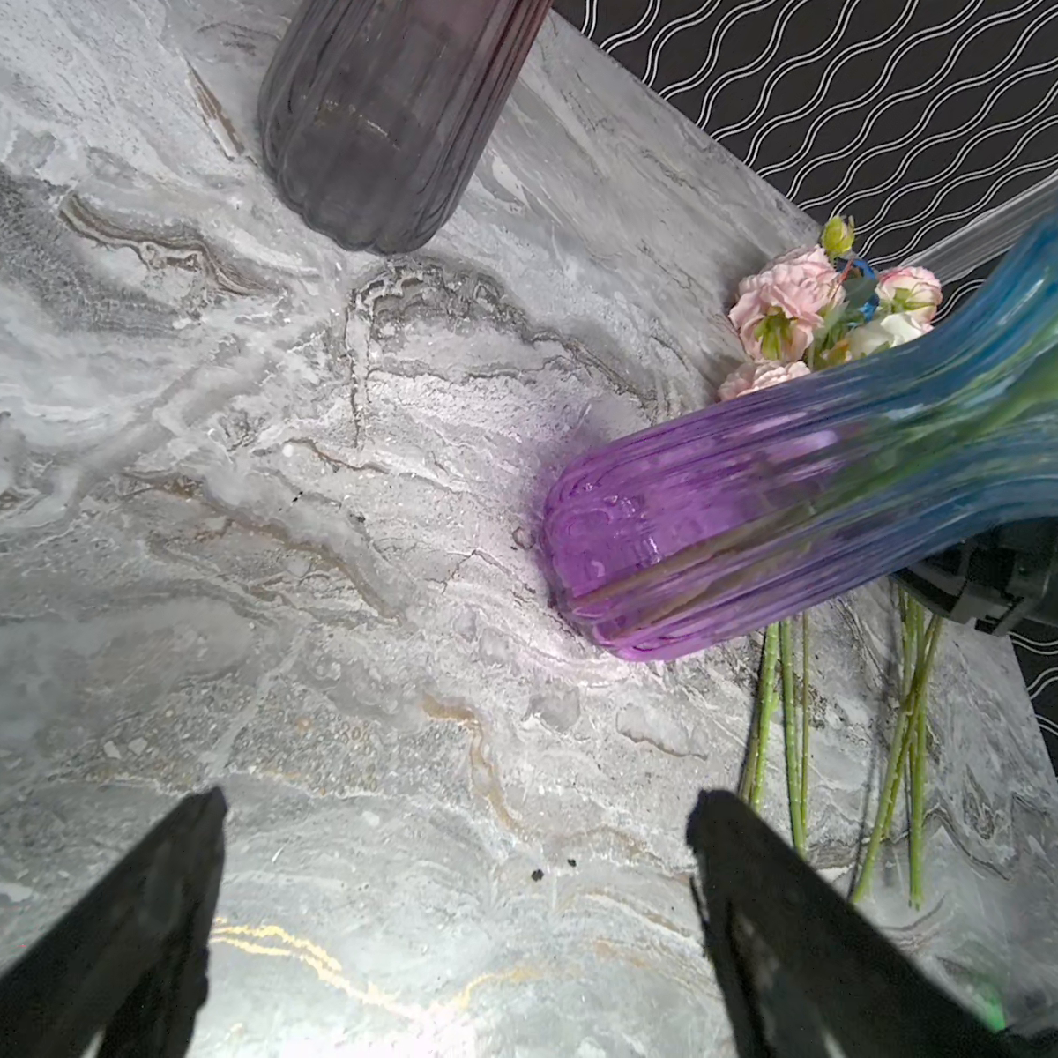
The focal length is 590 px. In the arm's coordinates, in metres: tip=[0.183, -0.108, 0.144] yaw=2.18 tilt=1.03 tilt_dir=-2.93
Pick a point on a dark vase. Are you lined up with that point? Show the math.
Dark vase: at (391, 78)
Going straight down, the gripper lands at: (250, 816)
Offset right in the picture ~ -0.003 m
Offset up in the picture ~ 0.247 m
Picture right, in the arm's axes = (cos(yaw), sin(yaw)) = (cos(2.18), sin(2.18)) = (-0.572, 0.820)
Picture up, in the arm's axes = (-sin(yaw), cos(yaw)) = (-0.820, -0.572)
Move = offset right * picture right + offset up * picture up = -0.003 * (-0.572, 0.820) + 0.247 * (-0.820, -0.572) = (-0.201, -0.144) m
Target = tip + move = (0.183, -0.108) + (-0.201, -0.144) = (-0.018, -0.252) m
Length of the move = sqrt((-0.201)**2 + (-0.144)**2) = 0.247 m
Lined up (within 0.02 m)? 0.247 >= 0.02, so no
